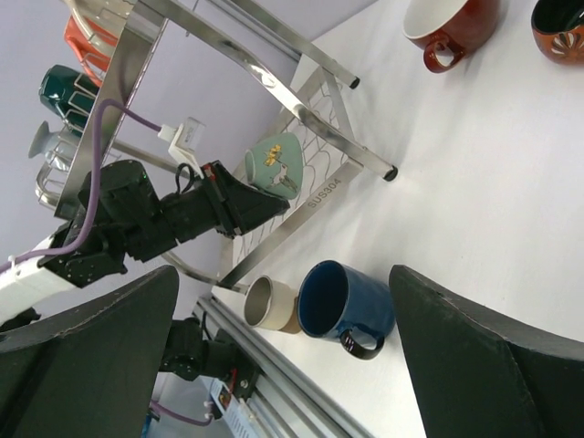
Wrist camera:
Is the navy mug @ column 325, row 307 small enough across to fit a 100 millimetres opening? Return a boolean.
True

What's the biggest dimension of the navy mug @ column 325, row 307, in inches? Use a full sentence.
The span of the navy mug @ column 325, row 307 along its longest direction is 4.5 inches.

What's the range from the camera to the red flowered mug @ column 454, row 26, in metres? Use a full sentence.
The depth of the red flowered mug @ column 454, row 26 is 0.411 metres.

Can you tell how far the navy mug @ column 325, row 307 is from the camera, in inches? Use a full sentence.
The range from the camera to the navy mug @ column 325, row 307 is 17.8 inches.

